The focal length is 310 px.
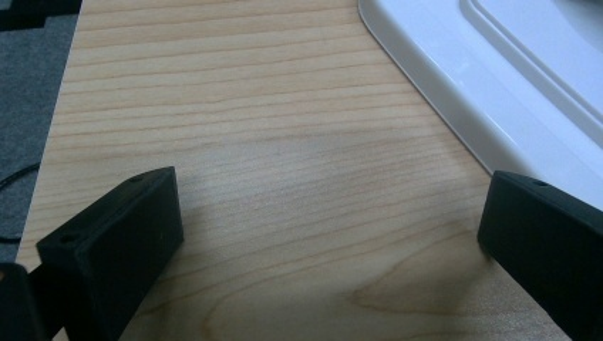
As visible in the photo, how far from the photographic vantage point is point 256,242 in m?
0.097

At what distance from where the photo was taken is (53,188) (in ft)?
0.339

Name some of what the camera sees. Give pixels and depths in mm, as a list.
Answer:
- table (235, 142): 112 mm

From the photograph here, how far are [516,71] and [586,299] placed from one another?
91mm

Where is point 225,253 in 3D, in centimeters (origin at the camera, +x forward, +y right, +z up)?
(9.6, -2.4, -2.6)

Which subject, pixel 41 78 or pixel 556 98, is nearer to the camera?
pixel 556 98

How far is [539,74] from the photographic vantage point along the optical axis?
0.384ft

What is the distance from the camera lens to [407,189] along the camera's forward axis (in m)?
0.105

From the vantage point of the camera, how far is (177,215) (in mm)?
82

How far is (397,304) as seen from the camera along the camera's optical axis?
0.090 m

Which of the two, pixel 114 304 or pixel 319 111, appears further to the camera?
pixel 319 111

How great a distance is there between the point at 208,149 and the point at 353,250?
0.061 m

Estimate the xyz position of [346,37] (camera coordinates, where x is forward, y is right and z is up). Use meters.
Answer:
(0.134, 0.019, 0.058)

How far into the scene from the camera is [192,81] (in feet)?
0.404

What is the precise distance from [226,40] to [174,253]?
0.091 metres

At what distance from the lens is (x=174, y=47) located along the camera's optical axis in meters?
0.131

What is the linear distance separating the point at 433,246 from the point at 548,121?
0.062 metres

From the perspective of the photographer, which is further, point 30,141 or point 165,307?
point 30,141
